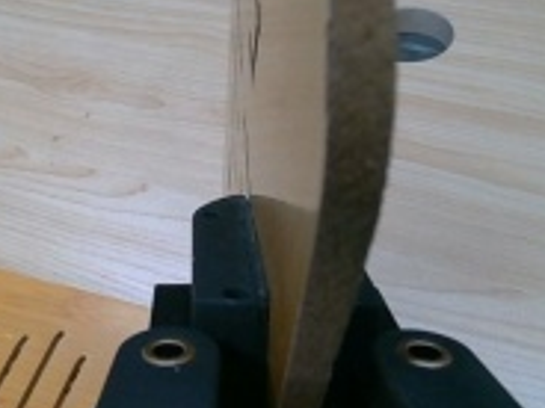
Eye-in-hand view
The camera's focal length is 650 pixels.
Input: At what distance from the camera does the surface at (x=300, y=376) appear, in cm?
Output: Maybe 6.6 cm.
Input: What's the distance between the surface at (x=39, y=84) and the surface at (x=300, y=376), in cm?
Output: It's about 36.3 cm.
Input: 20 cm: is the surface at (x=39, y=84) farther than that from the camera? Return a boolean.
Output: true
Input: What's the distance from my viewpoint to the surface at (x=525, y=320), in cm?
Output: About 26.2 cm from the camera.
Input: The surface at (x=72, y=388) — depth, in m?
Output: 0.250 m from the camera.
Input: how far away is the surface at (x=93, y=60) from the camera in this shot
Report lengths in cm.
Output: Approximately 39.5 cm.
